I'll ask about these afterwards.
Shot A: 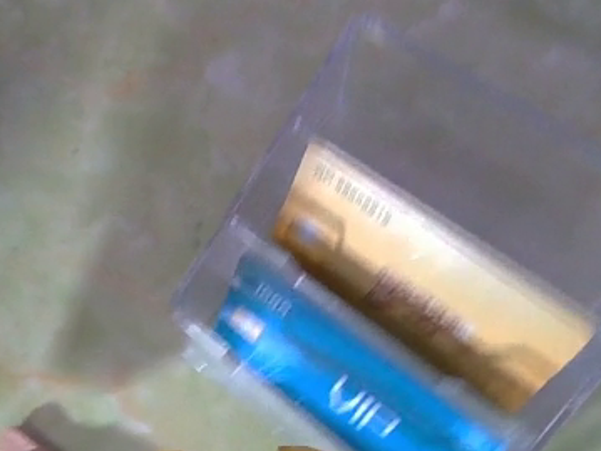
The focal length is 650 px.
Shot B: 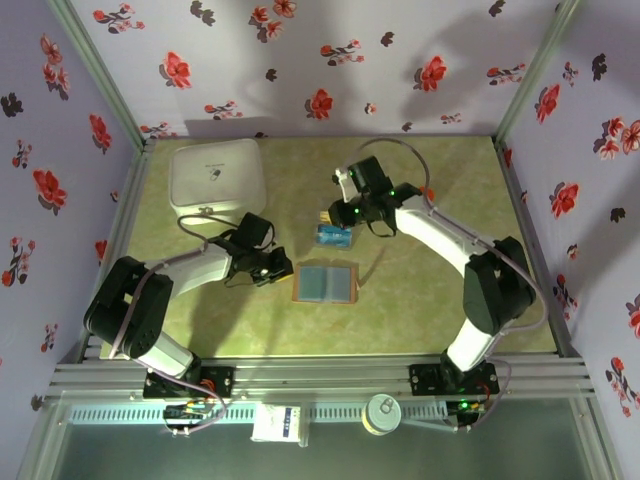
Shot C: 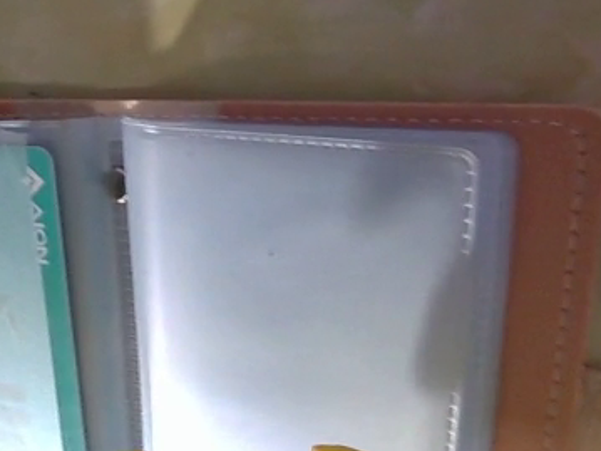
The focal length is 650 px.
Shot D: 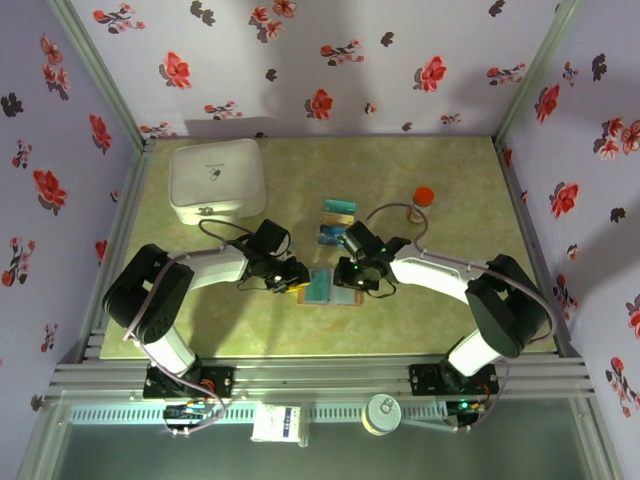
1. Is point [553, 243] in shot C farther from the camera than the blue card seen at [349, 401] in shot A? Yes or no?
No
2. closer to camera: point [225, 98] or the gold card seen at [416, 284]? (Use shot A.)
gold card seen at [416, 284]
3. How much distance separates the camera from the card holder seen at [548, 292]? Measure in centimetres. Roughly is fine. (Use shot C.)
11
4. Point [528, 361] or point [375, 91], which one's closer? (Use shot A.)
point [528, 361]
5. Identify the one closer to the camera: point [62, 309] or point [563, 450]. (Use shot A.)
point [563, 450]
